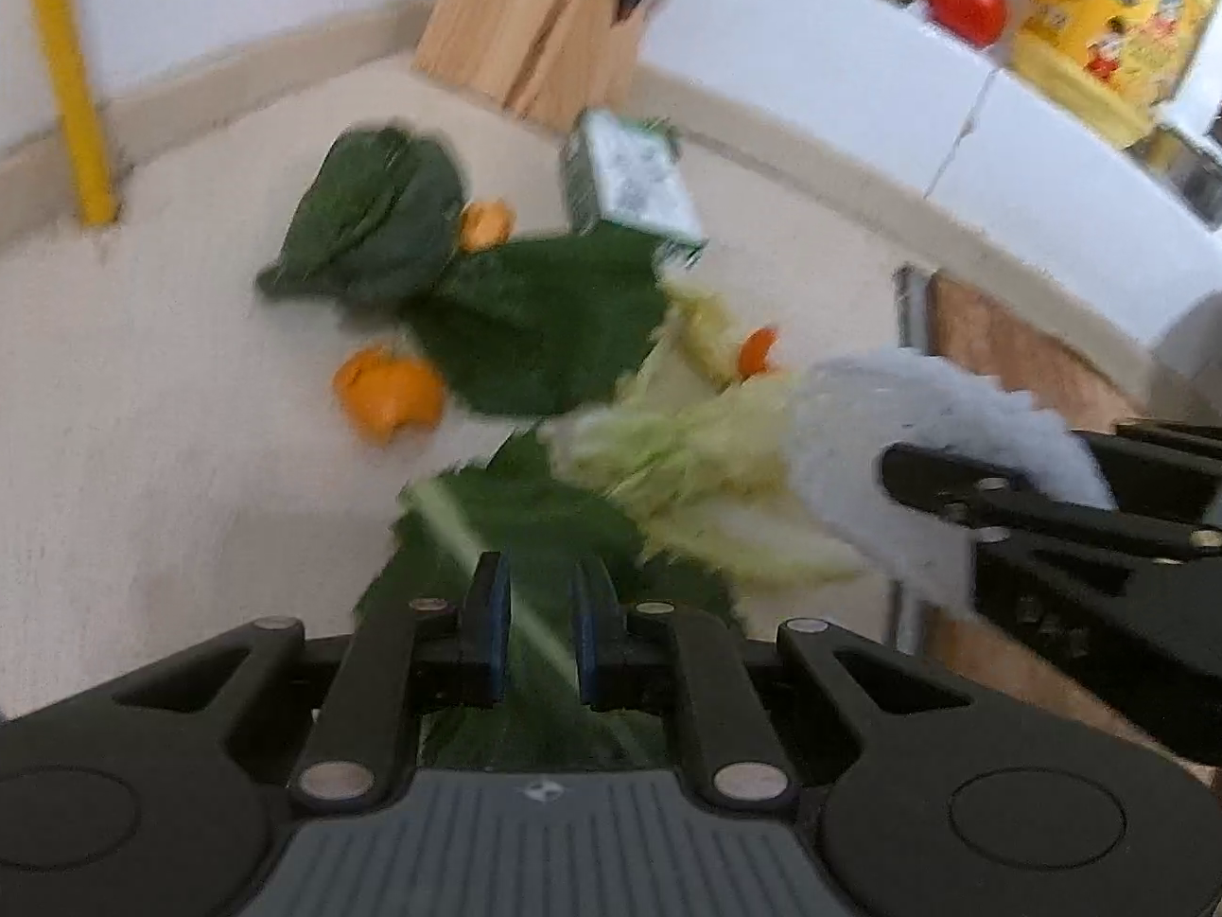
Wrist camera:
**Question:** With y measured upward from the image's bottom edge, which of the wooden knife block near (x=523, y=26) or the green leaf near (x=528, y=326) comes first when sorting by y ascending?
**Answer:** the green leaf

**Question:** If you swept your eyes up from the bottom edge of the picture, which of the green leaf or the wooden knife block near (x=523, y=26) would you come to first?
**Answer:** the green leaf

